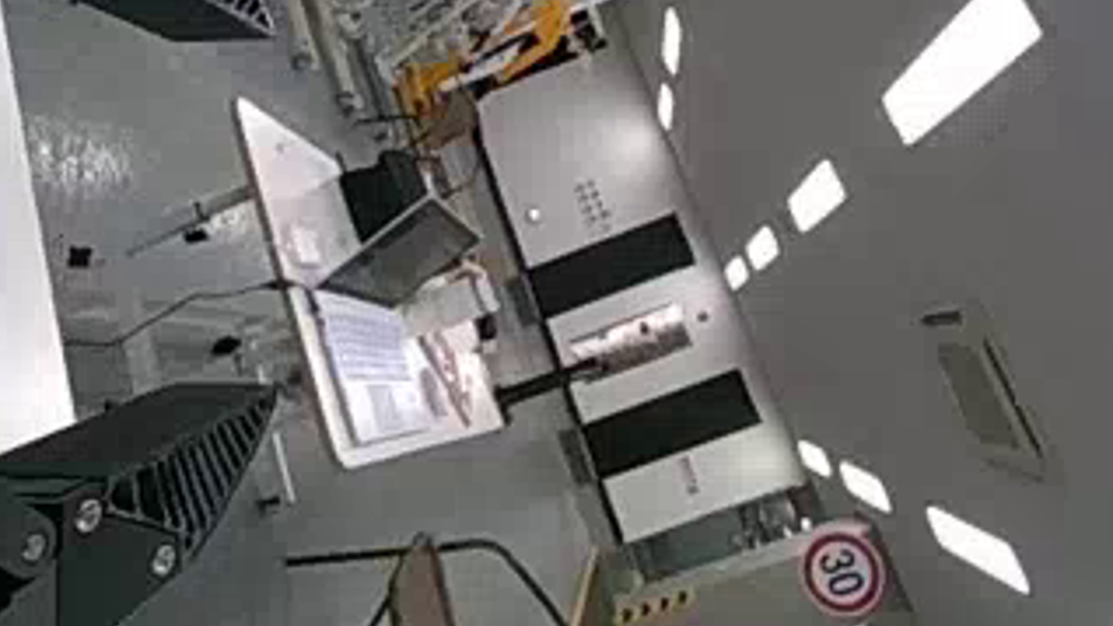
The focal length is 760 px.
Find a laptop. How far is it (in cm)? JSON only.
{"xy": [383, 375], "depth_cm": 130.4}
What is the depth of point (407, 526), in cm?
319.1
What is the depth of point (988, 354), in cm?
360.5
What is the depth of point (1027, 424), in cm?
350.0
